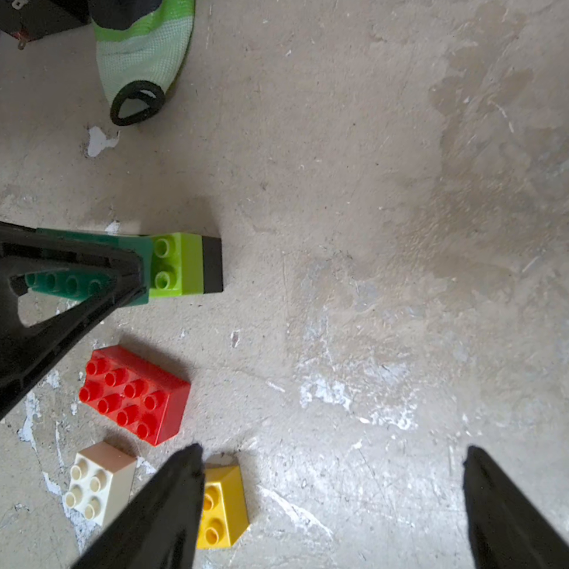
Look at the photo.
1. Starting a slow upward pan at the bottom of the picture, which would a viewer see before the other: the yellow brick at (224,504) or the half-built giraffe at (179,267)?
the yellow brick
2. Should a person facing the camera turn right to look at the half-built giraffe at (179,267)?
yes
